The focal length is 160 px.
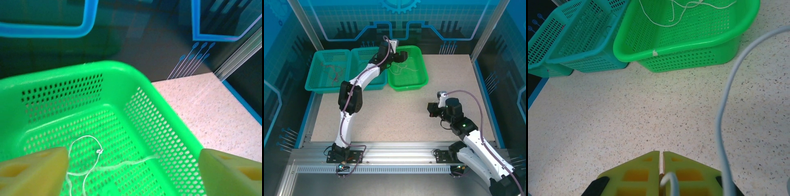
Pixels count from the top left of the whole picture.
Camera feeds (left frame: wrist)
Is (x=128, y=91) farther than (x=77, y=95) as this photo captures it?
Yes

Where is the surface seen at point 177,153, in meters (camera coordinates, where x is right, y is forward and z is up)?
(0.078, 0.267, -0.094)

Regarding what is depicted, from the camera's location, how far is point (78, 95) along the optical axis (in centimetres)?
28.8

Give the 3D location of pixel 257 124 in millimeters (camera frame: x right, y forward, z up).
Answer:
(404, 504, -85)

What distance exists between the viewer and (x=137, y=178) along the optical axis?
0.906 feet

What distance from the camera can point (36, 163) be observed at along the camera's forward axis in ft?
0.23

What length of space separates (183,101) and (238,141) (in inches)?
7.01

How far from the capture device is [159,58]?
1.235ft

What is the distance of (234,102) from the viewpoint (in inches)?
20.99

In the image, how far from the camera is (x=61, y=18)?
0.671ft

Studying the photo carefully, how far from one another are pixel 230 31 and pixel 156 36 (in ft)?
0.82

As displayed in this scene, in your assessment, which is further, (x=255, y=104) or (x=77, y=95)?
(x=255, y=104)

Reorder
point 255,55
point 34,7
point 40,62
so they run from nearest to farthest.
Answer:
point 34,7 < point 40,62 < point 255,55

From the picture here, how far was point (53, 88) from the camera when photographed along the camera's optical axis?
246 mm

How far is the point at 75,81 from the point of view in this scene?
263 millimetres

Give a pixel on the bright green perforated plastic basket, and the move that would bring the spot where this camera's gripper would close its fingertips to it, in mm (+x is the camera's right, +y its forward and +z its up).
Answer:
(102, 67), offset (-51, 188, 88)

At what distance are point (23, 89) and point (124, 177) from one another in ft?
0.69

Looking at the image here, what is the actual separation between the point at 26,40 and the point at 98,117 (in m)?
0.18
